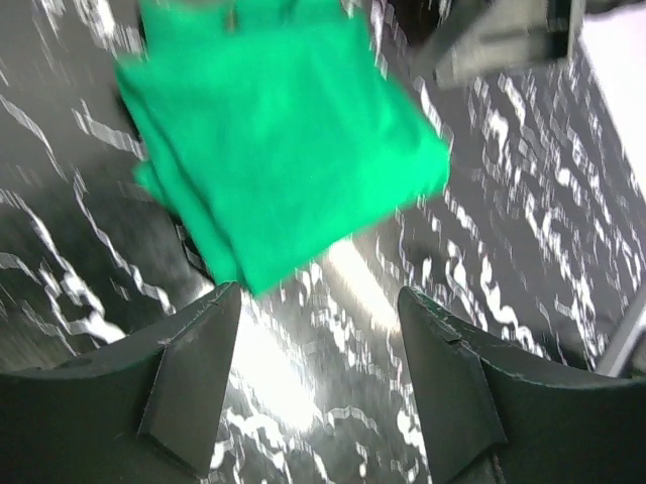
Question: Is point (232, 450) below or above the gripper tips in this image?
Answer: Point (232, 450) appears below the gripper tips in the image.

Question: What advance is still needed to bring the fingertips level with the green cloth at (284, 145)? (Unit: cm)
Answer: Roughly 15.0 cm.

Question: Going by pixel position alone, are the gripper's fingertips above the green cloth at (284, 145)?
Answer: No.

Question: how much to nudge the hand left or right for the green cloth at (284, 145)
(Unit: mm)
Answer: It's 27 mm left.

